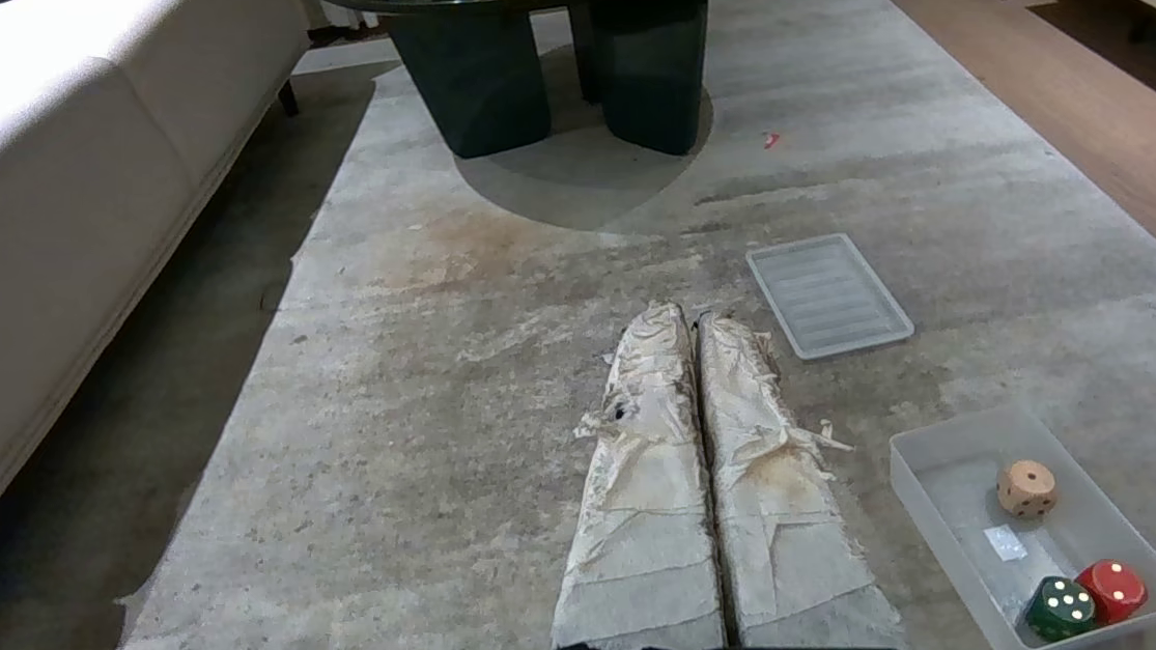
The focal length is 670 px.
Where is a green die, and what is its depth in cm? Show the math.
Pixel: (1061, 606)
Endpoints: (1060, 576), (1060, 641)
Size in the image = 641 - 576 = 65 px
True size ≈ 6.2 cm
Distance from the camera = focal length · true size / size in the image = 670 · 6.2 / 65 = 63.9 cm
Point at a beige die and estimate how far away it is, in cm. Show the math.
Pixel: (1026, 489)
Endpoints: (1027, 459), (1027, 517)
Size in the image = 517 - 459 = 58 px
True size ≈ 6.6 cm
Distance from the camera = focal length · true size / size in the image = 670 · 6.6 / 58 = 76.2 cm
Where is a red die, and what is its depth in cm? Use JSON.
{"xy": [1111, 590], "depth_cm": 65.5}
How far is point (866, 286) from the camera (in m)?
1.08
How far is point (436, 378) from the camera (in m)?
1.05
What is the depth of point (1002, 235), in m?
1.13
